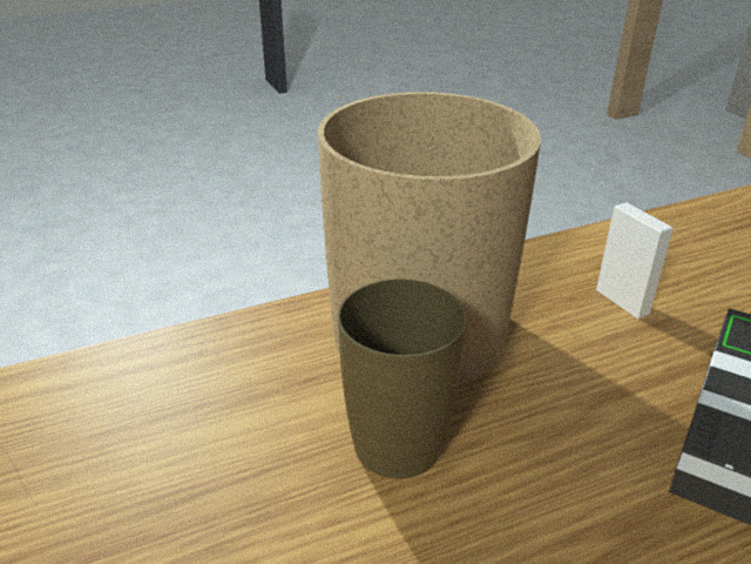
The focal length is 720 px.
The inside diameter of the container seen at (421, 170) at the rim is 12 cm.
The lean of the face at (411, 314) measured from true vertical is 2°.
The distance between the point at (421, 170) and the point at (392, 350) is 14 cm.
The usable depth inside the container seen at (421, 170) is 14 cm.
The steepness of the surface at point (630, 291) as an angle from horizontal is 90°.
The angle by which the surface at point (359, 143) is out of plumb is 1°.
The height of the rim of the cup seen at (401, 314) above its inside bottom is 9 cm.
